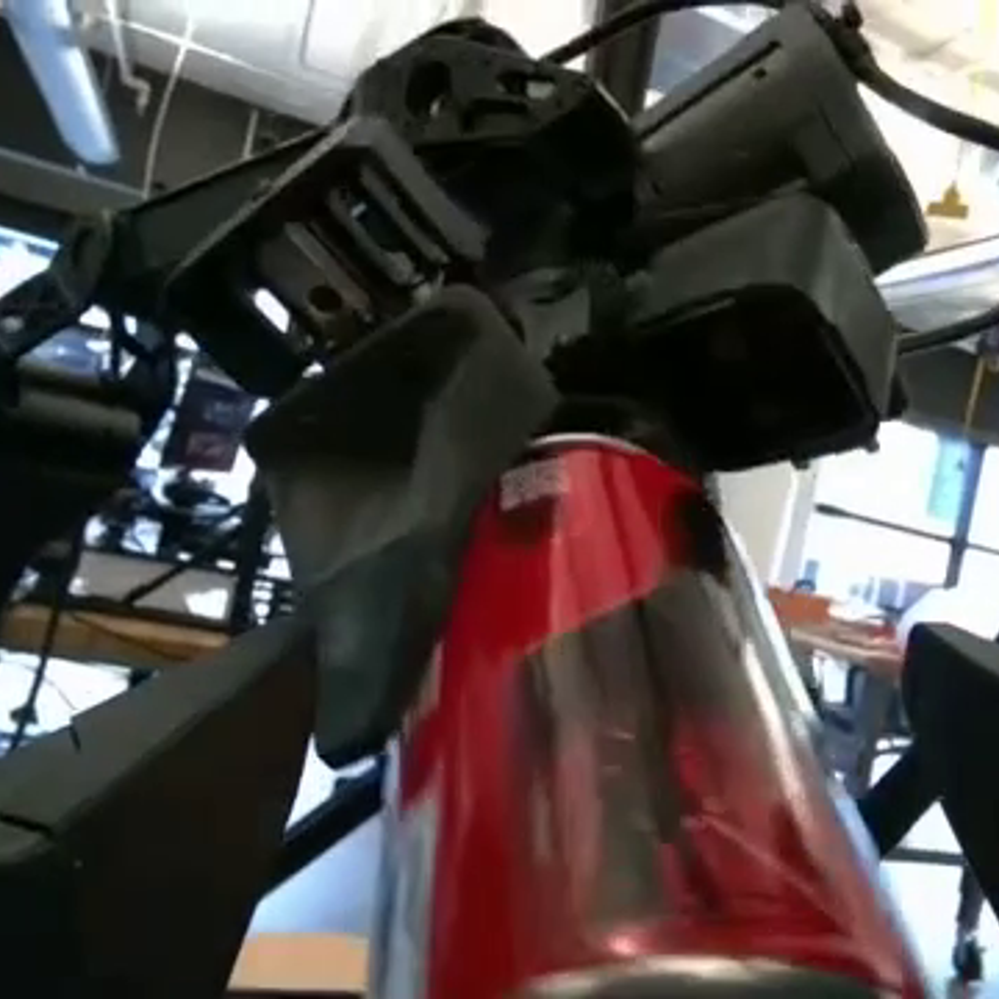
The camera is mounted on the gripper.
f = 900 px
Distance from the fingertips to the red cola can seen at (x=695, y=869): 2.6 centimeters.
